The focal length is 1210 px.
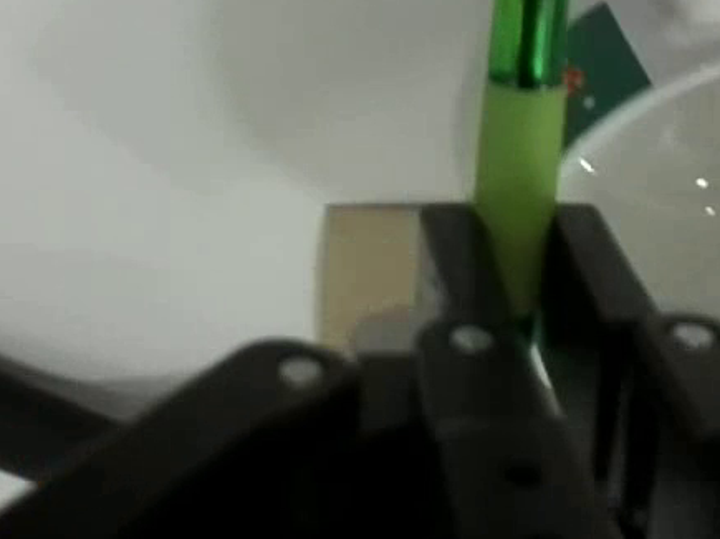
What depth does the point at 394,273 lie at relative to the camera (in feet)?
1.300

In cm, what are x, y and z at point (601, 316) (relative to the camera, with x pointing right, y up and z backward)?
(2.7, -0.5, -13.9)

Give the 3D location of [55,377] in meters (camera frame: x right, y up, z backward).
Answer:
(-0.106, -0.037, -0.419)

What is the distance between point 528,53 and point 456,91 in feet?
0.670

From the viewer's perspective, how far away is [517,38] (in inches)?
5.83

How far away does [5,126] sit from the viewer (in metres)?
0.350

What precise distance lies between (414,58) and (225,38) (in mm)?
54

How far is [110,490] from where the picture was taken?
103 mm

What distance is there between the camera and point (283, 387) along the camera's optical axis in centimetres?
11.8

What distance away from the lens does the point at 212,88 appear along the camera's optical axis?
34.5 cm

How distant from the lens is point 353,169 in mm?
367

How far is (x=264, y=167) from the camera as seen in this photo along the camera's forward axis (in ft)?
1.198

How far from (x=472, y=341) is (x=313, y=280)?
0.268m

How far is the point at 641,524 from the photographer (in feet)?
0.435

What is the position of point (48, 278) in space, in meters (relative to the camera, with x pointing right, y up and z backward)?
(-0.101, -0.003, -0.389)
